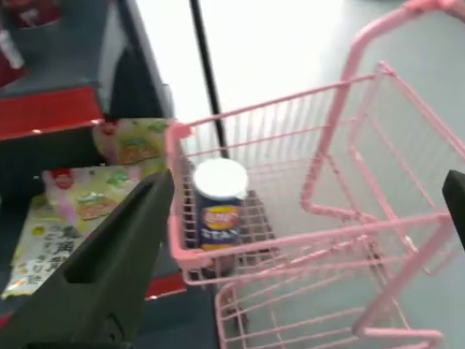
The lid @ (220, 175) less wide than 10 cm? Yes.
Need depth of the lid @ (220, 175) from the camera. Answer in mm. The camera is 443 mm from the lid @ (220, 175).
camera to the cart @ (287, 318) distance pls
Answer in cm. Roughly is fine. It's 114 cm away.
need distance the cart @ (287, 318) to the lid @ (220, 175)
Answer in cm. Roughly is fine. Approximately 82 cm.
